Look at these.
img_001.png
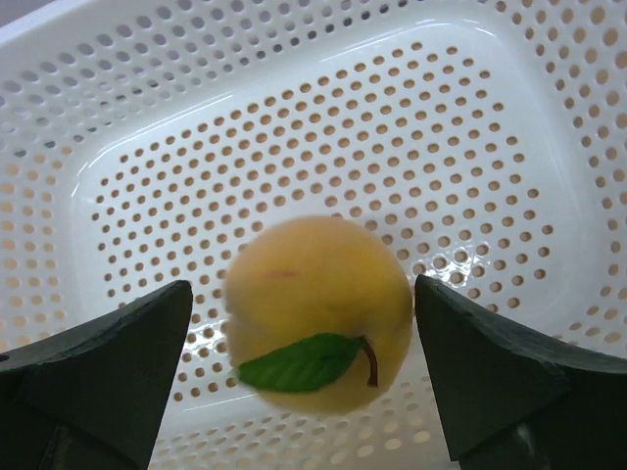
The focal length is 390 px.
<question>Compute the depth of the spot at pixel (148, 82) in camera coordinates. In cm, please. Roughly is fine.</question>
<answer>22 centimetres</answer>
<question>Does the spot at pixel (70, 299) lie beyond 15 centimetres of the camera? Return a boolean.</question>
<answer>True</answer>
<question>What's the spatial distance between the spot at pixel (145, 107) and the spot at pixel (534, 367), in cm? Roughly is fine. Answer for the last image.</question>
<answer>24 centimetres</answer>
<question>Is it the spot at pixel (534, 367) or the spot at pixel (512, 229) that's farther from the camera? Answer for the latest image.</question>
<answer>The spot at pixel (512, 229)</answer>
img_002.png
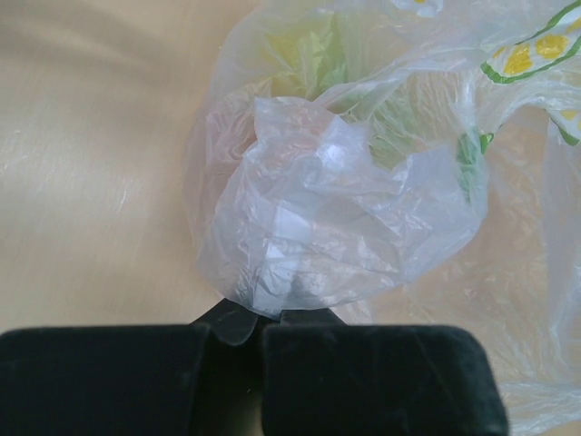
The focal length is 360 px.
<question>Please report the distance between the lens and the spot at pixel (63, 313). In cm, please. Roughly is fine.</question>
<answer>21 centimetres</answer>
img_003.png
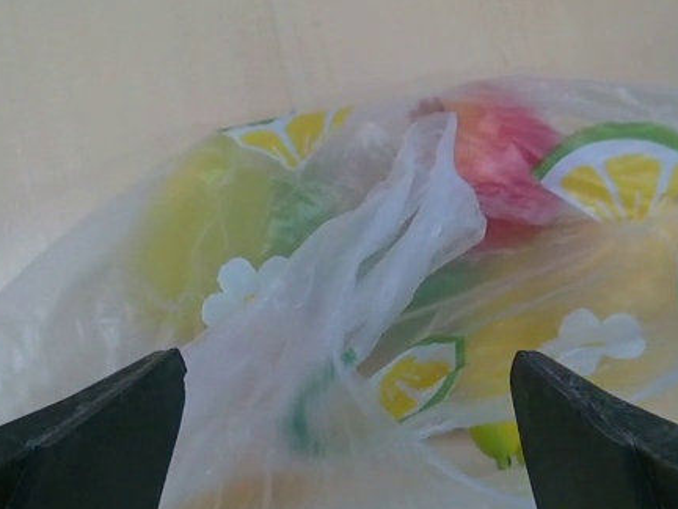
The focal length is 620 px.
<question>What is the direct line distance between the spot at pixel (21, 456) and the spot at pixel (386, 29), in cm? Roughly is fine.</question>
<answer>32 centimetres</answer>
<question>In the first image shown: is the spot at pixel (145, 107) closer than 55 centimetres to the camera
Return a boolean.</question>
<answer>True</answer>
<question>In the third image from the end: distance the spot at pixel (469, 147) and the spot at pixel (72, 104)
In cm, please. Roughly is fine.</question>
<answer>22 centimetres</answer>
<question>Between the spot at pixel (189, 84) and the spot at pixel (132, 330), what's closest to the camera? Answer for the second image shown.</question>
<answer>The spot at pixel (132, 330)</answer>
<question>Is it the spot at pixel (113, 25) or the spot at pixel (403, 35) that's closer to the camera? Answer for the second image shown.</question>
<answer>The spot at pixel (403, 35)</answer>
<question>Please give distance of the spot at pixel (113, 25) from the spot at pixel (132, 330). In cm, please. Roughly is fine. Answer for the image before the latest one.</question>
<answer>27 centimetres</answer>
